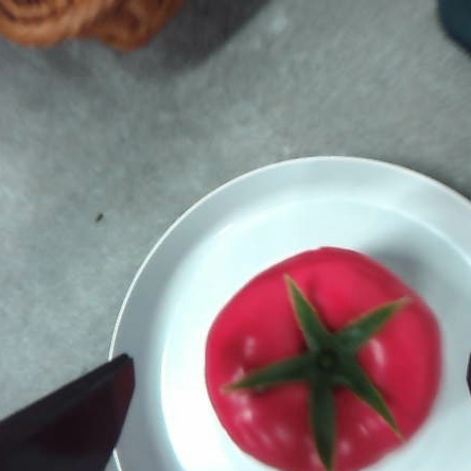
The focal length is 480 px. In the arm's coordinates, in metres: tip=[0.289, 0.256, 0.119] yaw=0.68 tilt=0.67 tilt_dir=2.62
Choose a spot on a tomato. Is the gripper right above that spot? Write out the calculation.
Tomato: pixel (256, 334)
Spot straight below the gripper: (323, 369)
Gap right in the image ≈ -0.022 m
Gap up in the image ≈ 0.010 m
Image right, in the arm's axes = (cos(yaw), sin(yaw)) = (cos(0.68), sin(0.68)) = (0.778, 0.629)
Image up, in the arm's axes = (-sin(yaw), cos(yaw)) = (-0.629, 0.778)
Move = gap right · image right + gap up · image up = -0.022 · (0.778, 0.629) + 0.010 · (-0.629, 0.778) = (-0.023, -0.006) m
New position = tip + move = (0.289, 0.256) + (-0.023, -0.006) = (0.266, 0.250) m
Length of the move = √((-0.023)² + (-0.006)²) = 0.024 m
Lined up (within 0.02 m)? 0.024 ≥ 0.02, so no
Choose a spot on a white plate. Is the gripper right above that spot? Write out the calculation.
White plate: pixel (379, 209)
Spot straight below the gripper: (323, 369)
Gap right in the image ≈ 0.013 m
Gap up in the image ≈ 0.070 m
Image right, in the arm's axes = (cos(yaw), sin(yaw)) = (cos(0.68), sin(0.68)) = (0.778, 0.629)
Image up, in the arm's axes = (-sin(yaw), cos(yaw)) = (-0.629, 0.778)
Move = gap right · image right + gap up · image up = 0.013 · (0.778, 0.629) + 0.070 · (-0.629, 0.778) = (-0.034, 0.063) m
New position = tip + move = (0.289, 0.256) + (-0.034, 0.063) = (0.255, 0.319) m
Length of the move = √((-0.034)² + 0.063²) = 0.072 m
Lined up (within 0.02 m)? 0.072 ≥ 0.02, so no
